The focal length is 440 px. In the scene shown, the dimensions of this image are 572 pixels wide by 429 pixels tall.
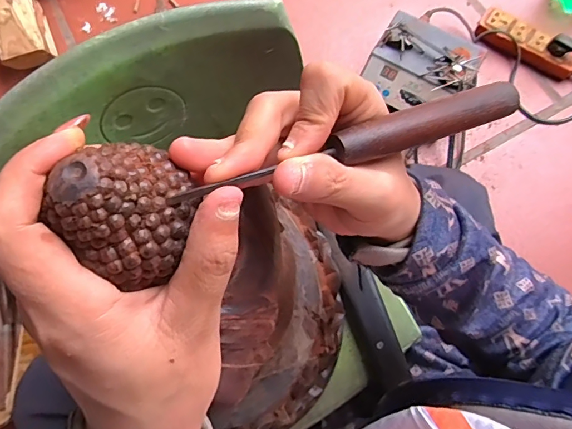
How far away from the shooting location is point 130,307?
0.164 metres

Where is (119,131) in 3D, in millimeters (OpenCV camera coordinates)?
(-141, -72, 374)

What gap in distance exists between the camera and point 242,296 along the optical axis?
0.213 metres

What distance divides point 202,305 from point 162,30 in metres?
0.230

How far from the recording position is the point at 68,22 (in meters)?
0.884

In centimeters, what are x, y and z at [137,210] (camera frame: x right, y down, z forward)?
(-5.0, -0.2, 15.2)

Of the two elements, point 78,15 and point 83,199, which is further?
point 78,15

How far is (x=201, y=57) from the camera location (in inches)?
13.54

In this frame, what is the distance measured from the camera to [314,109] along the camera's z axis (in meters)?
0.175

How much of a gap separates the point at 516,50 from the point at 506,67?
1.30 inches

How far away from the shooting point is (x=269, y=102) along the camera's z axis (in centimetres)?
18.4

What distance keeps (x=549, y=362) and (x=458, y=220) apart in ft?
0.370

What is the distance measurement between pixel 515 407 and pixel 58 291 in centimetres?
26.8

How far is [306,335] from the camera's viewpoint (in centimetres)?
37.5

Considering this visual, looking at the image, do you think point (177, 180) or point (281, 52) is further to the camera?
point (281, 52)

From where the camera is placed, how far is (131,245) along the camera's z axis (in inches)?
6.07

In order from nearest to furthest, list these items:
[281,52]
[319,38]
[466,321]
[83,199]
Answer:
[83,199]
[466,321]
[281,52]
[319,38]

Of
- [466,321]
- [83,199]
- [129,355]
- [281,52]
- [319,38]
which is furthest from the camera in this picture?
[319,38]

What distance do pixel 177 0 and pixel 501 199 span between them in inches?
29.07

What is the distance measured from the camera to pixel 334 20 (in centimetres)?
83.8

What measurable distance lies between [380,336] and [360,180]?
301 mm

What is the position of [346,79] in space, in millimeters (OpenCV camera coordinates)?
(25, -55, 174)

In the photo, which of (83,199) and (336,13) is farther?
(336,13)
